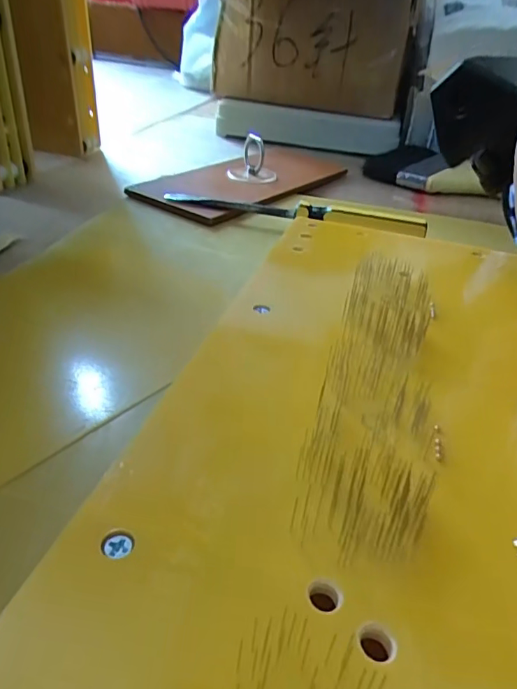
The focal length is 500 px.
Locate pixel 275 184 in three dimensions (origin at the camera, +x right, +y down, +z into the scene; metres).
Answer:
(0.013, -0.124, 0.389)

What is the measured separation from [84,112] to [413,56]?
1.013 ft

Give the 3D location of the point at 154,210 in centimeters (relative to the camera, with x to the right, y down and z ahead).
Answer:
(-7.0, -9.0, 33.7)

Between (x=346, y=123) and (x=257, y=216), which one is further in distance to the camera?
(x=346, y=123)

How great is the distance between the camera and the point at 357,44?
47.0 cm

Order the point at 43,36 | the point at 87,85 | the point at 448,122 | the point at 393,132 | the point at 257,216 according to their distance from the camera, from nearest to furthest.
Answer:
the point at 448,122 → the point at 257,216 → the point at 43,36 → the point at 87,85 → the point at 393,132

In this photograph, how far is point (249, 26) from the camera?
0.491 meters

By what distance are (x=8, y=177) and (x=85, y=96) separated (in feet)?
0.406

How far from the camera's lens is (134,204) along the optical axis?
0.347 m

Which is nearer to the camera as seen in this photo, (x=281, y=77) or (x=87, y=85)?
(x=87, y=85)

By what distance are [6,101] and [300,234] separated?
247mm

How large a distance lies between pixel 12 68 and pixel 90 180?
9.0 cm

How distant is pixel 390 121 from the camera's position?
1.631ft

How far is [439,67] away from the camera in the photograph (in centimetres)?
45.4

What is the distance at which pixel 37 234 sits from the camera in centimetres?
30.4

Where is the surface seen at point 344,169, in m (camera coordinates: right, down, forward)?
(0.078, -0.158, 0.449)

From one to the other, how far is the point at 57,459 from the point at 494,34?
0.508 m

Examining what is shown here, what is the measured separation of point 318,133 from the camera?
504 millimetres

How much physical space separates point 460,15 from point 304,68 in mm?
145

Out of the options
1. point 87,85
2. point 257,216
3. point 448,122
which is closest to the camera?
point 448,122

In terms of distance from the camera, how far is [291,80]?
514mm

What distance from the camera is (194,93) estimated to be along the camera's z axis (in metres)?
0.726

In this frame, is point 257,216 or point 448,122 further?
point 257,216
